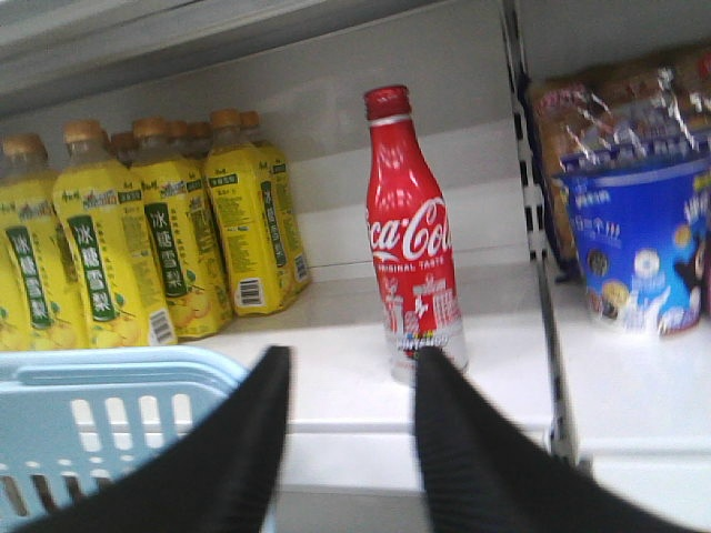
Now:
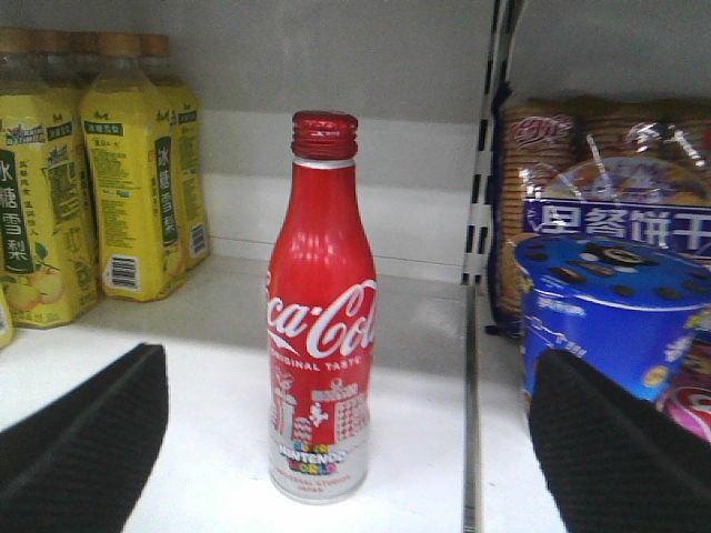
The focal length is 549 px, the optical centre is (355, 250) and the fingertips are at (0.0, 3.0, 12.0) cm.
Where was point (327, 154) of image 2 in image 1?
[391, 112]
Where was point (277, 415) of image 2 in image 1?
[390, 319]
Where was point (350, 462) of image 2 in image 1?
[452, 346]
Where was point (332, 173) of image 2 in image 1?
[397, 125]
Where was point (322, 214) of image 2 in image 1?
[395, 154]
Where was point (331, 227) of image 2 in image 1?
[403, 161]
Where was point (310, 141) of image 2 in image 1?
[378, 106]
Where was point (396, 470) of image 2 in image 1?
[492, 362]
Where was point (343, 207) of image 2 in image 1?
[409, 147]
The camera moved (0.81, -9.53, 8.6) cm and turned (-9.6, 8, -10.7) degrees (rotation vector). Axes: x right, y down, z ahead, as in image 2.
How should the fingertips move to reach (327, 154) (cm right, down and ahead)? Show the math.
Same point in image 1: (391, 112)
Lens distortion: small
Without the rotation = (391, 112) rotated by (9.6, -8, 10.7) degrees = (350, 12)
Disparity in y = 12 - 154 = -142 px
Pixels from centre = 12 - 250 = -238 px
Depth = (focal length × move down - pixels from centre × move ahead) / disparity = (549 × (-9.53) - (-238) × 8.6) / (-142) = (-5231.97 - (-2046.8)) / (-142) = -3185.17 / (-142) = 22.4 cm
Right of the camera = (x - centre x) × depth / focal length = (327 - 355) × 22.4 / 549 = -1.1 cm
Down from the camera = (y - centre y) × depth / focal length = (154 - 250) × 22.4 / 549 = -3.9 cm
Offset = (right, down, depth) - fingertips = (-1.1, -3.9, 22.4) - (0.0, 3.0, 12.0) = (-1.1, -6.9, 10.4) cm
Between the fingers? no
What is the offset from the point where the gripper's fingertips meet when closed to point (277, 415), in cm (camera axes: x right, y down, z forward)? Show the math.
Same point in image 1: (390, 319)
Lens distortion: small
Without the rotation = (390, 319) rotated by (9.6, -8, 10.7) degrees = (309, 225)
Disparity in y = 225 - 415 = -190 px
Pixels from centre = 225 - 250 = -25 px
Depth = (focal length × move down - pixels from centre × move ahead) / disparity = (549 × (-9.53) - (-25) × 8.6) / (-190) = (-5231.97 - (-215)) / (-190) = -5016.97 / (-190) = 26.4 cm
Right of the camera = (x - centre x) × depth / focal length = (277 - 355) × 26.4 / 549 = -3.8 cm
Down from the camera = (y - centre y) × depth / focal length = (415 - 250) × 26.4 / 549 = 7.9 cm
Offset = (right, down, depth) - fingertips = (-3.8, 7.9, 26.4) - (0.0, 3.0, 12.0) = (-3.8, 4.9, 14.4) cm
Between the fingers? no
